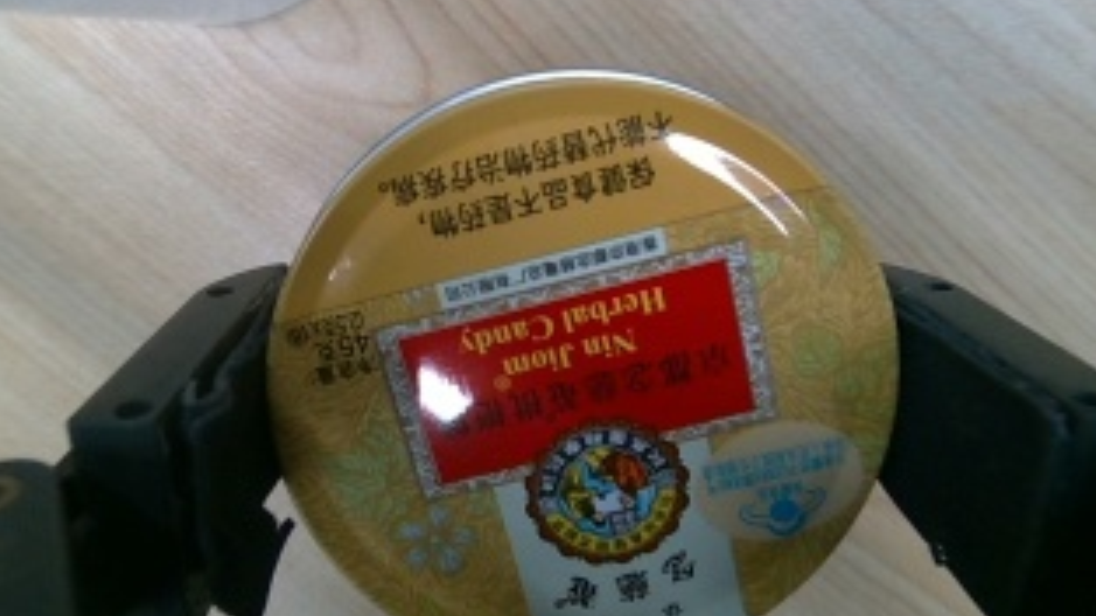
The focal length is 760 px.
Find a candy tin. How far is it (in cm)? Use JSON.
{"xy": [583, 355], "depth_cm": 7.7}
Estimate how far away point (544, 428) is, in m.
0.078
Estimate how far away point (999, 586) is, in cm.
7.0
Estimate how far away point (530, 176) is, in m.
0.074
